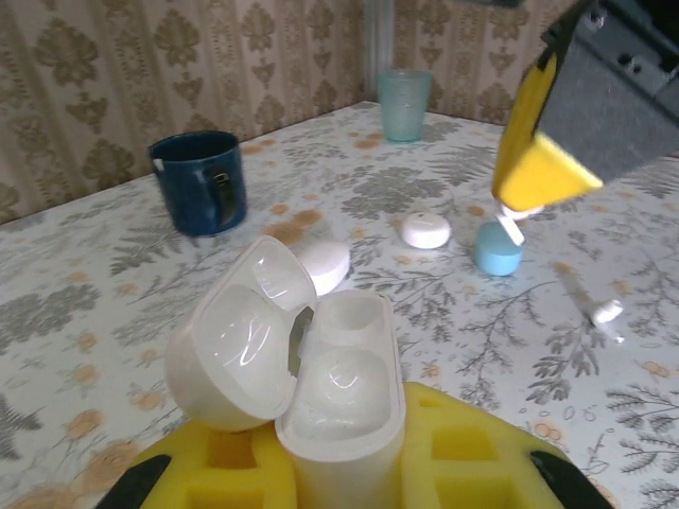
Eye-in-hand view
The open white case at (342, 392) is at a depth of 2.8 inches.
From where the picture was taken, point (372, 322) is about 3.7 inches away.
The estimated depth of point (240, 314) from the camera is 2.9 inches.
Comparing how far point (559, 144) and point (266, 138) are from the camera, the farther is point (266, 138).
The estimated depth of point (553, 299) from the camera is 13.1 inches.
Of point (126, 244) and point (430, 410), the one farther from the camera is point (126, 244).
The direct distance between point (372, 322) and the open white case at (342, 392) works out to 1.0 inches.
